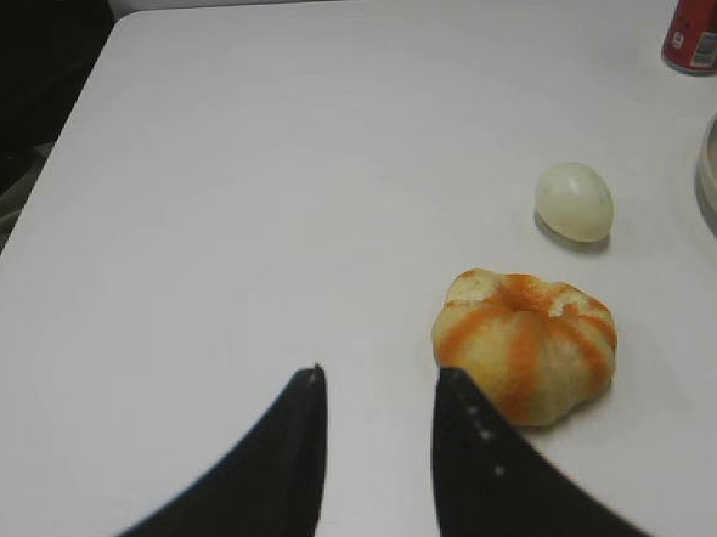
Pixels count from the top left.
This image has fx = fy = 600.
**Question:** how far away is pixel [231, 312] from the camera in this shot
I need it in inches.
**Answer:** That's 15.3 inches.

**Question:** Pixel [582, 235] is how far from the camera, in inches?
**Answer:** Its depth is about 14.8 inches.

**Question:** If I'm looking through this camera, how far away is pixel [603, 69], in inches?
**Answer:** That's 20.3 inches.

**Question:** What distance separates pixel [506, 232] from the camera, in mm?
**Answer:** About 409 millimeters from the camera.

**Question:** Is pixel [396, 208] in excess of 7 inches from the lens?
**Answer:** yep

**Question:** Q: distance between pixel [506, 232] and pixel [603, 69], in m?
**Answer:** Looks like 0.212 meters.

